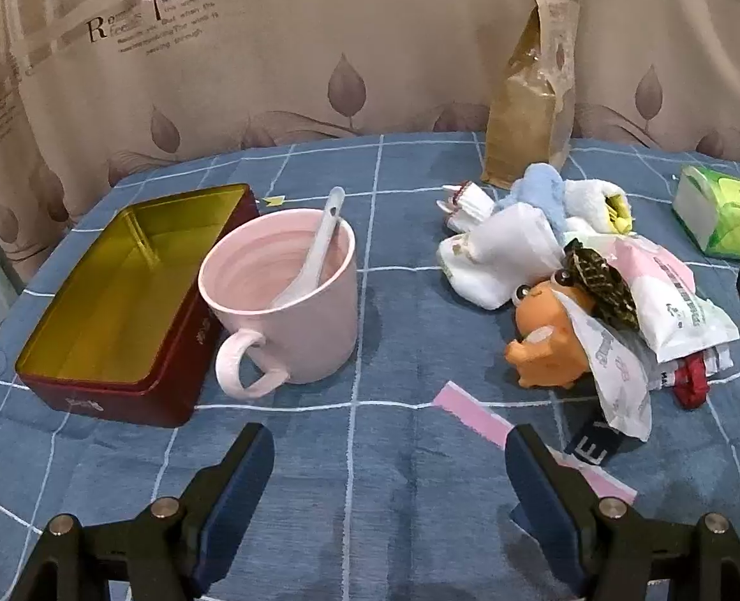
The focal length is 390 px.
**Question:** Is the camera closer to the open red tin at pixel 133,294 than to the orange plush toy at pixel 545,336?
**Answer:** No

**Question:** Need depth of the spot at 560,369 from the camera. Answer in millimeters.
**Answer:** Approximately 208 millimeters

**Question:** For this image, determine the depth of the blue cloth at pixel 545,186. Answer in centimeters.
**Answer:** Approximately 28.0 centimeters

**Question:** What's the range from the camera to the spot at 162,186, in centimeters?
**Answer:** Approximately 51.1 centimeters

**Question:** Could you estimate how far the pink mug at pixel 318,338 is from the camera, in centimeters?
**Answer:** Approximately 22.1 centimeters

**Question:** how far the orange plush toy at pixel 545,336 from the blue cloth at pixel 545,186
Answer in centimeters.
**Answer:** Approximately 13.9 centimeters

